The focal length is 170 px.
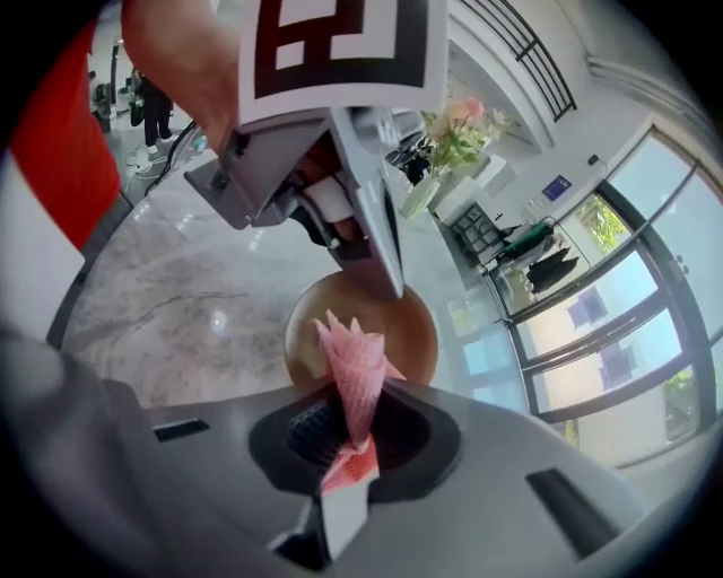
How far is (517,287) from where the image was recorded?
2.169 meters

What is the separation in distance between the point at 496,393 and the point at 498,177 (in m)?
3.363

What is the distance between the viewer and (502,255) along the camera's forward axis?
215.5 centimetres

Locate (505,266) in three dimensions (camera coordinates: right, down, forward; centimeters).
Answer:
(242.0, -37.2, 239.0)

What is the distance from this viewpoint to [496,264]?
2.445m

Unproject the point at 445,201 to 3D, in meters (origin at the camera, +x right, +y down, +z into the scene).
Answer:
(1.688, -1.797, 3.069)

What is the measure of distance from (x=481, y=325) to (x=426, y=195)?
2.078 m

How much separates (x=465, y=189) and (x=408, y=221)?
337.6 centimetres

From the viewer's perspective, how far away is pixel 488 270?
2.638 meters

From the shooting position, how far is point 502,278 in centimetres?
245.9

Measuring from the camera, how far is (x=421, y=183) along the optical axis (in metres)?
0.367

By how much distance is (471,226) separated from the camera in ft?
9.244

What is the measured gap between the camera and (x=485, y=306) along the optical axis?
212.1cm

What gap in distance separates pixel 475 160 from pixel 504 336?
105.41 inches
